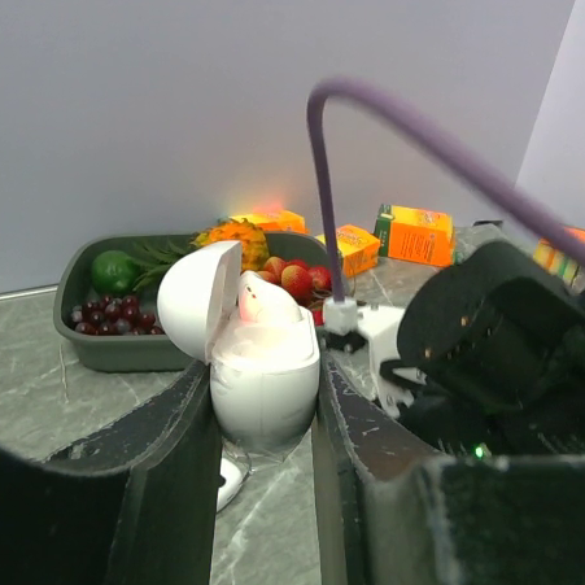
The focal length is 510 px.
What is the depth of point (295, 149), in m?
0.797
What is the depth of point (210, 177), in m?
0.766
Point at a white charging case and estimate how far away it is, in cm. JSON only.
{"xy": [261, 350], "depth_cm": 11.5}
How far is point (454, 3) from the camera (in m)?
0.764
